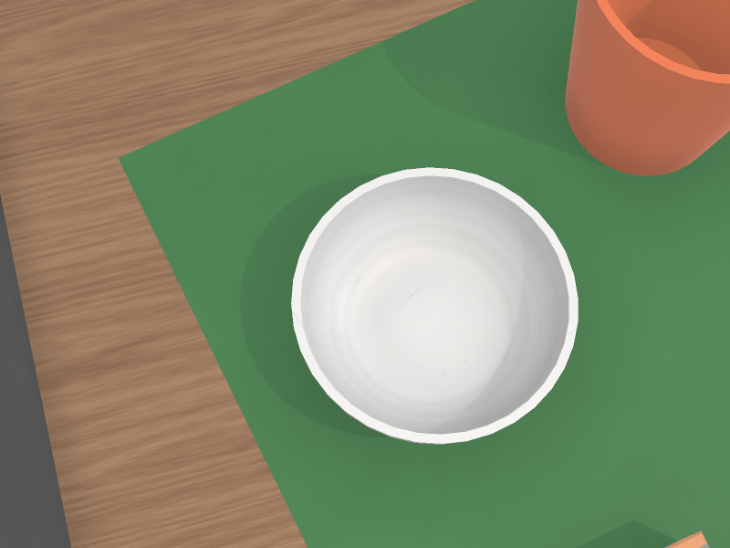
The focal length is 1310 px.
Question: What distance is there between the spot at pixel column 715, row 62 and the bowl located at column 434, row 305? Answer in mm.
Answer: 139 mm

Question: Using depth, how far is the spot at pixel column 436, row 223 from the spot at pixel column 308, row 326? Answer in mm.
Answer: 62 mm

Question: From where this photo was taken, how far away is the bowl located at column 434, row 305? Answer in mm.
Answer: 460 mm

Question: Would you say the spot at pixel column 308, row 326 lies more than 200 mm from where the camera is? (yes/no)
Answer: yes

